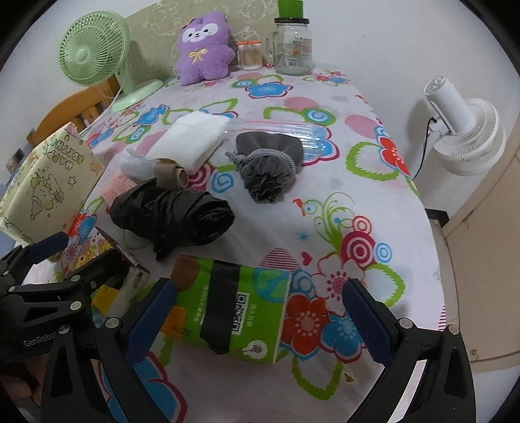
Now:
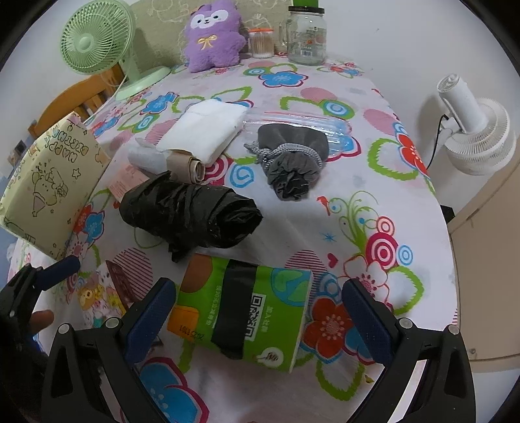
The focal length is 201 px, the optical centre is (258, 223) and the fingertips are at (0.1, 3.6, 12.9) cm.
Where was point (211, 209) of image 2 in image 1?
[187, 210]
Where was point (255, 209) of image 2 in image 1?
[228, 209]
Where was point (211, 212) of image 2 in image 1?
[187, 212]
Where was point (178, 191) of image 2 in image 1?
[162, 195]
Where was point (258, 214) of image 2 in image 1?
[230, 214]
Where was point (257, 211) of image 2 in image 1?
[229, 211]
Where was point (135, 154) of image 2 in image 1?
[126, 163]
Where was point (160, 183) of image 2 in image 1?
[146, 188]
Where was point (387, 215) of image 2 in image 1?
[363, 215]
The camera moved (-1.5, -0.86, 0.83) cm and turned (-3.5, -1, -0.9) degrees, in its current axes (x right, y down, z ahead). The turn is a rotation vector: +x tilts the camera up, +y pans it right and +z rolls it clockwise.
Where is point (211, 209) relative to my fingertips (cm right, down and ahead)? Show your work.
In image 1: (187, 210)
Lens distortion: too large to triangulate
Estimated depth ≈ 11.1 cm
Right of the camera = (x − centre x) × depth / focal length = (211 − 258) × 11.1 / 201 = -2.6 cm
Down from the camera = (y − centre y) × depth / focal length = (209 − 223) × 11.1 / 201 = -0.8 cm
Offset = (right, down, depth) − fingertips = (-2.6, -0.8, 11.1) − (0.1, 3.6, 12.9) = (-2.7, -4.4, -1.8) cm
Between the fingers? no
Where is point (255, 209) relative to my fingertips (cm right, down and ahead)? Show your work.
In image 1: (228, 209)
Lens distortion: small
With the camera's turn undone = (228, 209) rotated by (3.5, 1, 0.9) degrees = (232, 196)
Parallax in x = 232 − 255 = -23 px
Pixels from centre = 232 − 258 = -26 px
Depth = (focal length × move right − pixels from centre × move ahead) / parallax = (201 × (-1.5) − (-26) × 0.83) / (-23) = (-301.5 − (-21.58)) / (-23) = -279.92 / (-23) = 12.2 cm
Right of the camera = (x − centre x) × depth / focal length = (255 − 258) × 12.2 / 201 = -0.2 cm
Down from the camera = (y − centre y) × depth / focal length = (209 − 223) × 12.2 / 201 = -0.8 cm
Offset = (right, down, depth) − fingertips = (-0.2, -0.8, 12.2) − (0.1, 3.6, 12.9) = (-0.3, -4.4, -0.7) cm
Between the fingers? no
